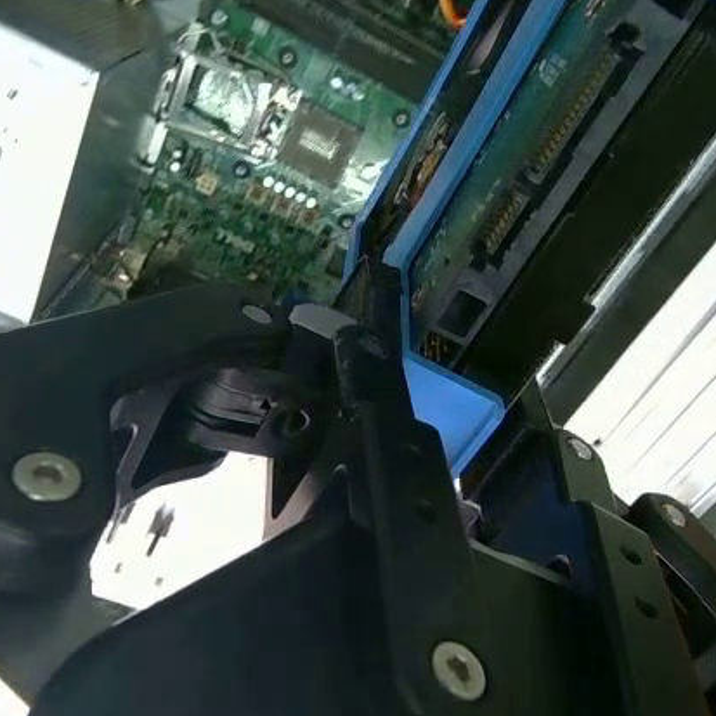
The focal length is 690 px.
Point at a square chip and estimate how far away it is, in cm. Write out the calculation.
Location: (321, 141)
Endpoints: (303, 174), (333, 115)
Span in pixels = sqrt((333 - 303)**2 + (174 - 115)**2) = 66 px
Actual span ~ 4.1 cm
Distance = focal length * actual span / span in pixels = 690 * 4.1 / 66 = 42.9 cm
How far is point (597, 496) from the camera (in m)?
0.116
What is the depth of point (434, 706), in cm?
6.1
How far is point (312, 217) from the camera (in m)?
0.450
